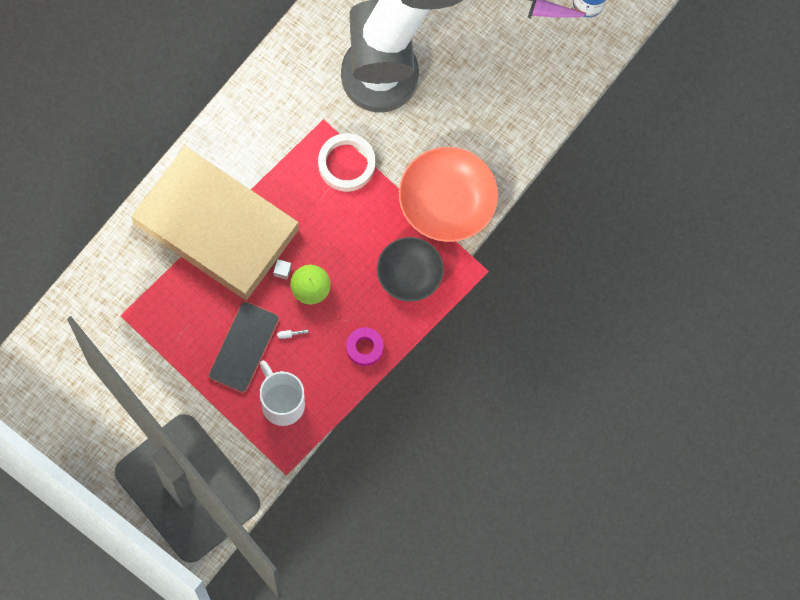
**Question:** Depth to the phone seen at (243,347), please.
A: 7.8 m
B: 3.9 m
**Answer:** B: 3.9 m

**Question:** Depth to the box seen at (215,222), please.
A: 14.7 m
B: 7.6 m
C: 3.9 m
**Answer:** C: 3.9 m

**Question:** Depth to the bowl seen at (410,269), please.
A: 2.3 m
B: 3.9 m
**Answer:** B: 3.9 m

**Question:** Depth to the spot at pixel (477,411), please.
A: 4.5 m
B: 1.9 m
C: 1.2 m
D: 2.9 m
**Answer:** A: 4.5 m

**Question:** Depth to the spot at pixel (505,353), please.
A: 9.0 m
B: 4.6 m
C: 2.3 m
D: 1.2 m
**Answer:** B: 4.6 m

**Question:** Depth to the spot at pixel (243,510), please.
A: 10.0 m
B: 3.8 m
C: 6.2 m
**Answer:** B: 3.8 m

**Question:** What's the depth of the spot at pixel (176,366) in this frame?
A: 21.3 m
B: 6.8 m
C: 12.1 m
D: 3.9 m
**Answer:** D: 3.9 m

